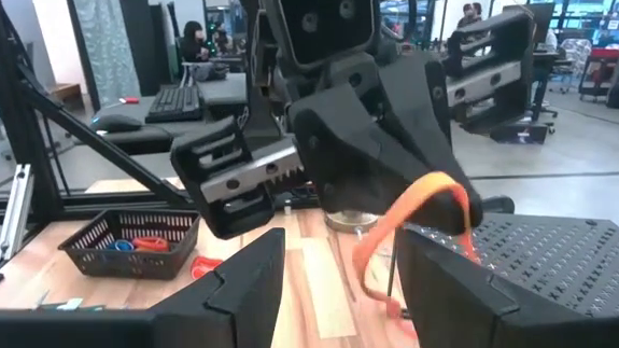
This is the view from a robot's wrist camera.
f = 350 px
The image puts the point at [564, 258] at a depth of 287 mm.
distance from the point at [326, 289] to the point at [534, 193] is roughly 2793 mm
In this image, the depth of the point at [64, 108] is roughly 556 mm.
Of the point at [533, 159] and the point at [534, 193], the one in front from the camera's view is the point at [534, 193].
